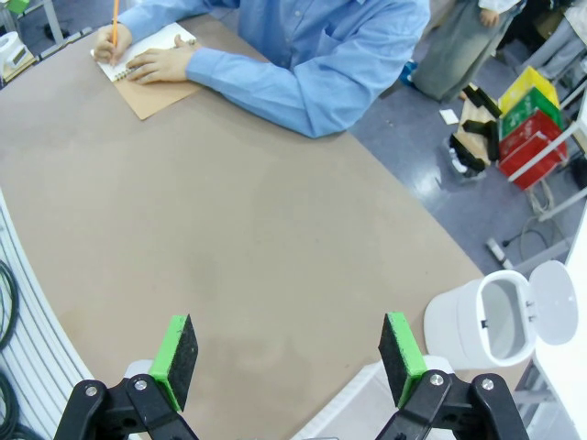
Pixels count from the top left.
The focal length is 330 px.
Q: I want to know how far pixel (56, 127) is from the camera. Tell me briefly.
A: 50.4 centimetres, roughly.
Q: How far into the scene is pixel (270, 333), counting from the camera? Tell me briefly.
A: Roughly 45.1 centimetres.
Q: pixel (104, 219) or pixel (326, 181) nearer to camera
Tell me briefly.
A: Pixel (104, 219).
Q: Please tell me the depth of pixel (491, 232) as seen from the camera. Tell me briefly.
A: Maybe 172.0 centimetres.
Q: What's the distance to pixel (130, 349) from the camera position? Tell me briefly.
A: 40.3 centimetres from the camera.
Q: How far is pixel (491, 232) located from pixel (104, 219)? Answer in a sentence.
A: The distance is about 192.5 centimetres.
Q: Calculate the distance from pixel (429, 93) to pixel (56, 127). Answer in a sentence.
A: They're about 214.3 centimetres apart.
